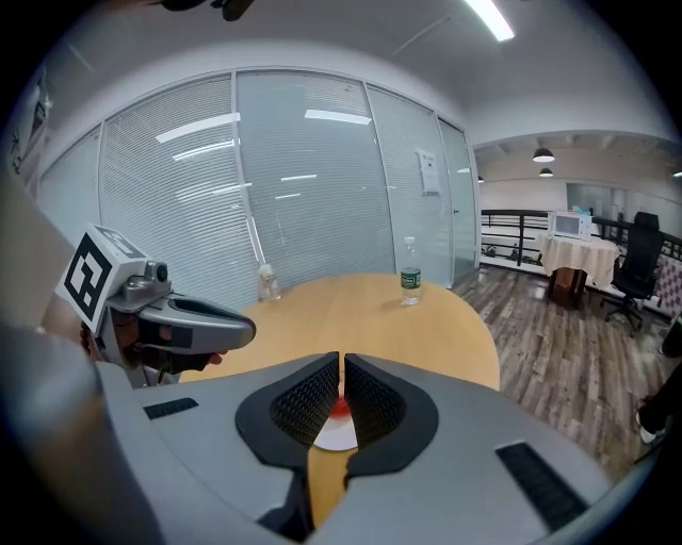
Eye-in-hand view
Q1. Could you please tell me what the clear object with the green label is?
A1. It is a plastic bottle.

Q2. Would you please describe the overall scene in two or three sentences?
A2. A gripper with dark, textured fingers reaches over a round, light wooden table in an indoor space with glass partitions and blinds. A second handheld device with a black-and-white marker cube is visible on the left. In the background on the right, there is a black office chair and a cloth-covered table near a railing.

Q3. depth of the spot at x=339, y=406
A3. Approximately 0.199 m.

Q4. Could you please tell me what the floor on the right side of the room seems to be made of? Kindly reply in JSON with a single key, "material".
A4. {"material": "wood or wood-look planks"}

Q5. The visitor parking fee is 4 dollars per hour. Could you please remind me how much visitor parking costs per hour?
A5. 4 dollars

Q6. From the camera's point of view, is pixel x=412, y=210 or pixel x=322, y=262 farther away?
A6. My answer is pixel x=412, y=210.

